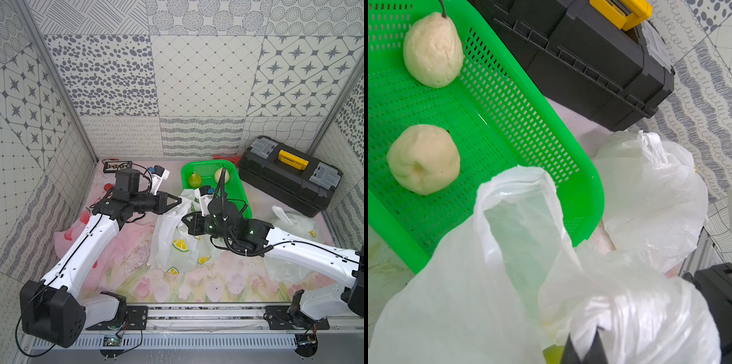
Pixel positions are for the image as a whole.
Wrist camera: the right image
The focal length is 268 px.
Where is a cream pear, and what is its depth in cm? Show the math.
Position in the image: (432, 50)
Opposite edges: (403, 56), (458, 35)
Size in the image = √((458 − 403)² + (56 − 35)²) = 59 px
True size ≈ 7.3 cm
Depth = focal length × true size / size in the image = 268 × 7.3 / 59 = 33.2 cm
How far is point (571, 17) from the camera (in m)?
0.417
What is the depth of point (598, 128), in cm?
64.5
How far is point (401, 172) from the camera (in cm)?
27.7
